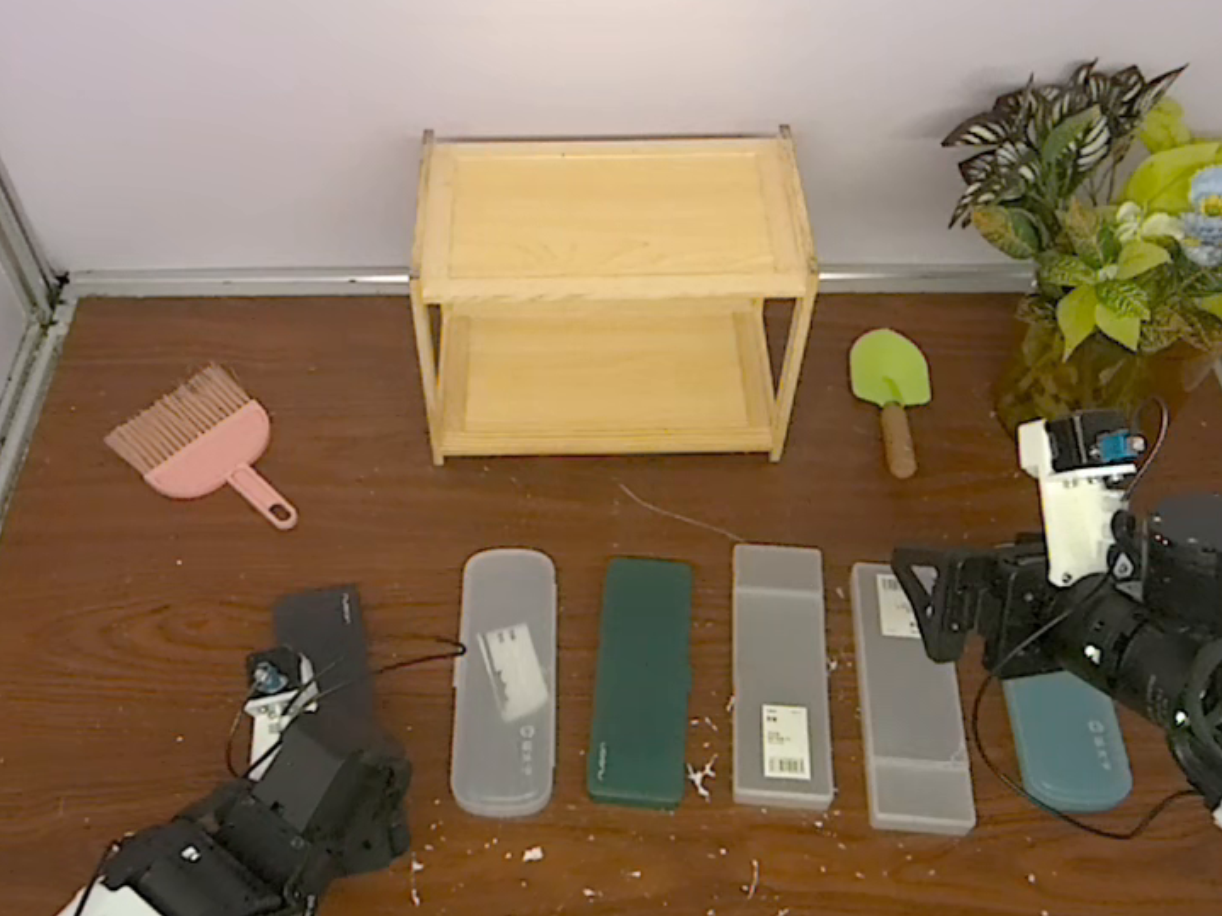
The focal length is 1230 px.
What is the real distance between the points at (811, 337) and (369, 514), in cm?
40.1
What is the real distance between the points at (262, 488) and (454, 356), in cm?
21.5
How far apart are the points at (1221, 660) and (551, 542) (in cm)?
57.9
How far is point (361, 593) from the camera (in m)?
1.009
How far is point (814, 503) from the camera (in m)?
1.077
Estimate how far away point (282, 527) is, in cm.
105.8
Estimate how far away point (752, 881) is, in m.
0.859
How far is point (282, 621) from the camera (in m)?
0.973
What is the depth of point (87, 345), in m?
1.203
